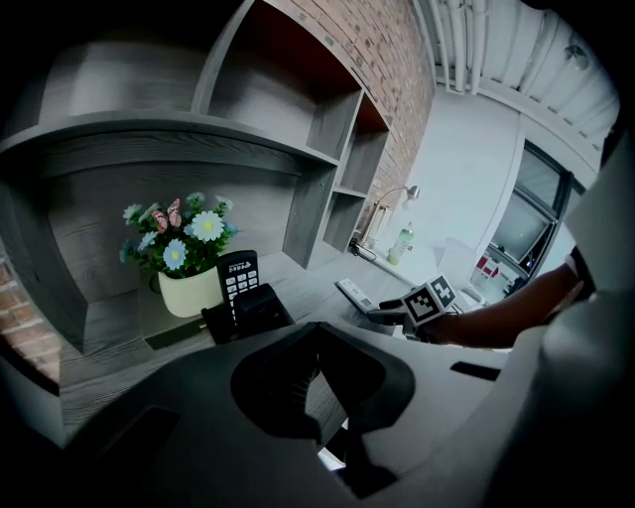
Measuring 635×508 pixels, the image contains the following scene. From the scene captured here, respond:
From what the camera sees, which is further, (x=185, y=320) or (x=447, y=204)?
(x=447, y=204)

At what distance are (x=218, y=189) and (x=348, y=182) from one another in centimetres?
49.6

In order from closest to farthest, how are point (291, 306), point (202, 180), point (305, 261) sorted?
point (202, 180), point (291, 306), point (305, 261)

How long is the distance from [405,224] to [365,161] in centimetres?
147.8

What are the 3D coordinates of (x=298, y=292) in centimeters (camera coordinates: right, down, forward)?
(-5.1, 11.0, 40.3)

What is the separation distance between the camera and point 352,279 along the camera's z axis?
1.743ft

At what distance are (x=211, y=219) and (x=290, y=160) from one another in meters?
0.30

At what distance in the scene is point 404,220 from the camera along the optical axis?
169.2cm

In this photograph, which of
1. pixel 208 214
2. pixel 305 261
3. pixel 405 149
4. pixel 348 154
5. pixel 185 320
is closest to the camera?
pixel 208 214

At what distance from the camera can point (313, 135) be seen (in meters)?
0.36

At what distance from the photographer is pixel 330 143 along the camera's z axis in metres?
0.34

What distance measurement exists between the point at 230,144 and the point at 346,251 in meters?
0.62

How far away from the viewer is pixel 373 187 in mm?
916

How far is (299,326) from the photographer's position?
95 mm

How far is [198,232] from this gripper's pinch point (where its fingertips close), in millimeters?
159

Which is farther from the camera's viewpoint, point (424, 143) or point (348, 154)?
point (424, 143)

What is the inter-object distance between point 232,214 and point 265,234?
0.436 feet

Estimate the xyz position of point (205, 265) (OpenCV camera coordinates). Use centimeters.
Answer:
(-16.8, 2.0, 19.8)

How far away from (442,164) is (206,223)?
214.7 cm

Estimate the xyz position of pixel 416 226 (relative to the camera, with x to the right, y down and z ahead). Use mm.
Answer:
(1212, -313, 1617)

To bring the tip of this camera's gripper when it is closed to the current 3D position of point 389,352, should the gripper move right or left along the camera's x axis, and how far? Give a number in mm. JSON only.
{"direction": "right", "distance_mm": 23}

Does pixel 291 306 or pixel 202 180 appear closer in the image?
pixel 202 180

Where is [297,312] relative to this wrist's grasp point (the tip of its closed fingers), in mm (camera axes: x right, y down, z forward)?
(-55, 91, 235)

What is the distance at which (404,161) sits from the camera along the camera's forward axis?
1.15 metres

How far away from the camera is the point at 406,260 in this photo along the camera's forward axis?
83.1 cm

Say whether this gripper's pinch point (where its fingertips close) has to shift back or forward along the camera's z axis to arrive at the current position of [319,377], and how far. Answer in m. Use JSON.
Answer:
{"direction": "forward", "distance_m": 0.116}

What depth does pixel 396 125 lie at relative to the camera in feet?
2.37
